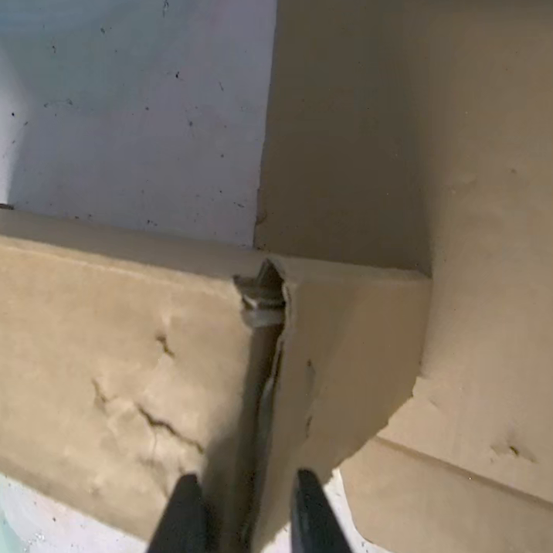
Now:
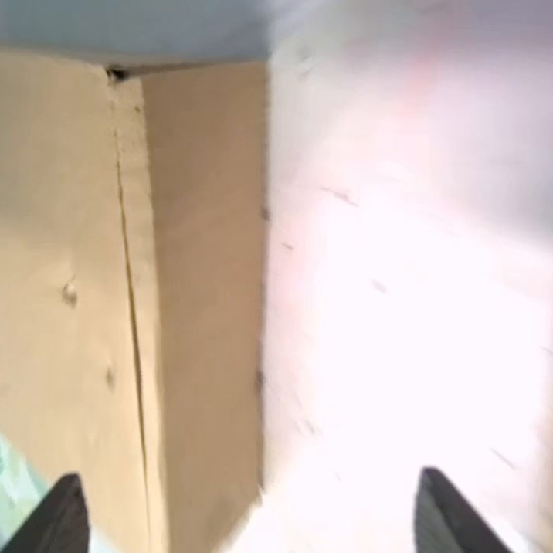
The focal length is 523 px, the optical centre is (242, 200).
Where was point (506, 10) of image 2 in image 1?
out of view
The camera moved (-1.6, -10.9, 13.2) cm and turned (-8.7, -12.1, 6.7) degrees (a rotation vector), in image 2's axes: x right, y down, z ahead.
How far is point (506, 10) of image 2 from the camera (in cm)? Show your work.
Match in image 1: out of view, so can't triangulate
Depth ≈ 11.3 cm
